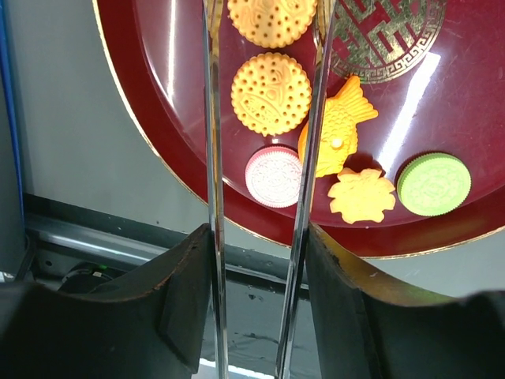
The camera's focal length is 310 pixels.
Input: If the arm picks up objects in order from the right of the image to the left, which does it grab first, the orange flower at x=361, y=195 or the pink round at x=274, y=175?
Output: the orange flower
Input: Would a leftward sideways sweep of the gripper, in the camera's view, be the direction that could clip the orange flower at x=361, y=195?
Output: no
Input: If the photo is flipped horizontally, on which side of the green round at x=434, y=184 would the pink round at x=274, y=175 appear: right or left?
Output: right
